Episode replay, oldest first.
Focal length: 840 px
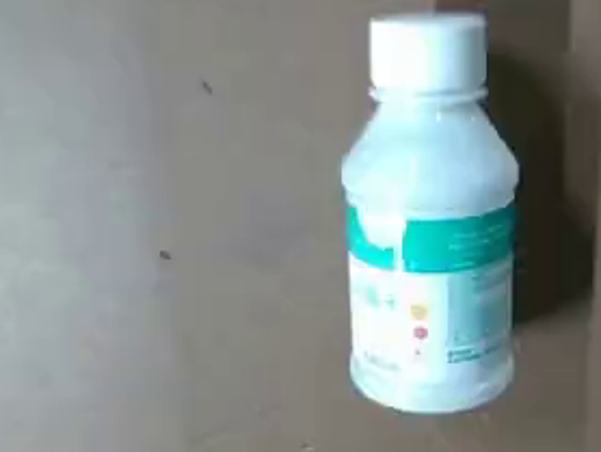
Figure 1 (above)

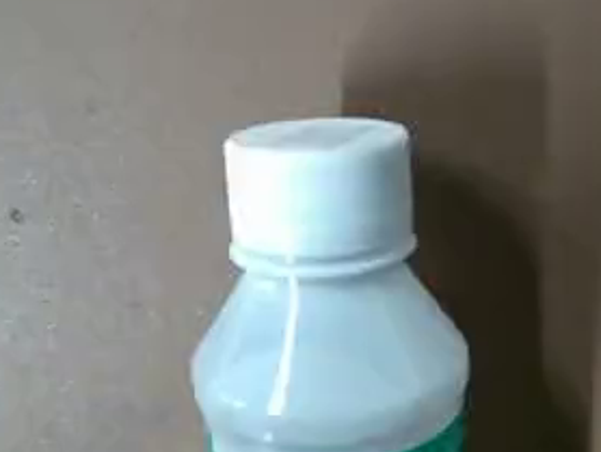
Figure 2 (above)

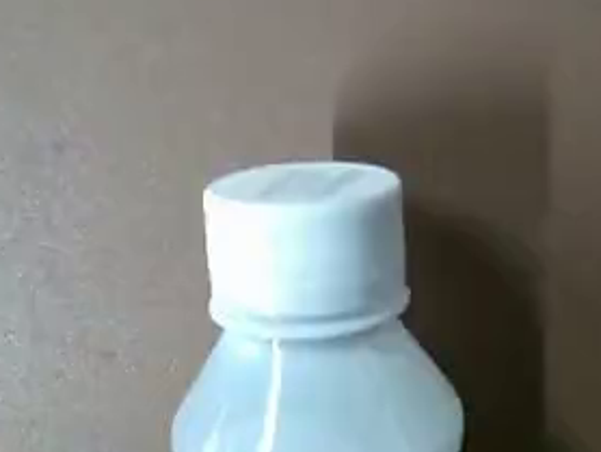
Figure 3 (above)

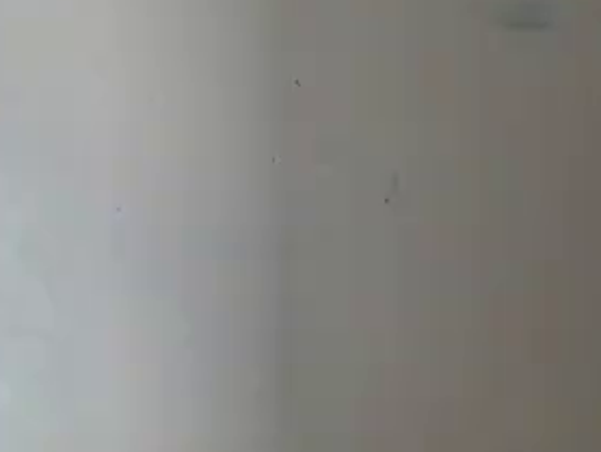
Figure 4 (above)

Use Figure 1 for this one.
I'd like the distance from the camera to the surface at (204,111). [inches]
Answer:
Looks like 10.0 inches.
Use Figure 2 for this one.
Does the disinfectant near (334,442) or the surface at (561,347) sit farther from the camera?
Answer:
That would be the surface at (561,347).
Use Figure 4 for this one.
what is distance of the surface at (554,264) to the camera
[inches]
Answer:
Somewhere near 22.7 inches.
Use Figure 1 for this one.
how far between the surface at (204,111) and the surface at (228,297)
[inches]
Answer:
Approximately 2.4 inches.
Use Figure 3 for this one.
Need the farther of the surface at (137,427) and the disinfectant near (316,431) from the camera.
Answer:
I think the surface at (137,427).
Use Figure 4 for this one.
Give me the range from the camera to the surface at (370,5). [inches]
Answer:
The camera is 22.7 inches from the surface at (370,5).
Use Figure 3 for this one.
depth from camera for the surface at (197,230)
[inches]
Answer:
Approximately 6.1 inches.
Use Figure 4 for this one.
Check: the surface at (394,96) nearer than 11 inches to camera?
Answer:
no
